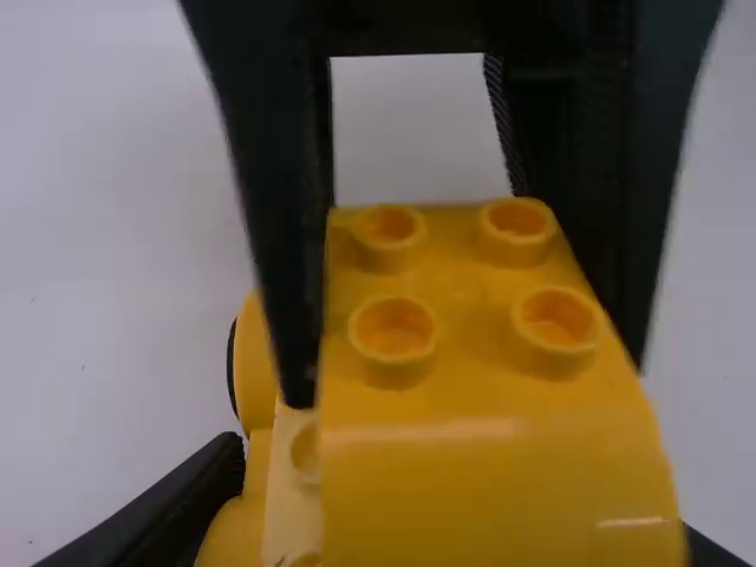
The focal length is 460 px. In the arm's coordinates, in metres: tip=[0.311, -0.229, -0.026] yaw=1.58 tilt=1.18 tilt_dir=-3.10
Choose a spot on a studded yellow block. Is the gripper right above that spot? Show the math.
Studded yellow block: pixel (473, 310)
Spot straight below the gripper: (390, 455)
Offset right in the image ~ 0.015 m
Offset up in the image ~ -0.003 m
Image right, in the arm's axes = (cos(yaw), sin(yaw)) = (cos(1.58), sin(1.58)) = (-0.009, 1.000)
Image up, in the arm's axes = (-sin(yaw), cos(yaw)) = (-1.000, -0.009)
Move = offset right * image right + offset up * image up = 0.015 * (-0.009, 1.000) + (-0.003) * (-1.000, -0.009) = (0.003, 0.015) m
Goal = tip + move = (0.311, -0.229) + (0.003, 0.015) = (0.314, -0.214) m
Distance to move = sqrt(0.003**2 + 0.015**2) = 0.015 m
Lined up (within 0.02 m)? 0.015 < 0.02, so yes
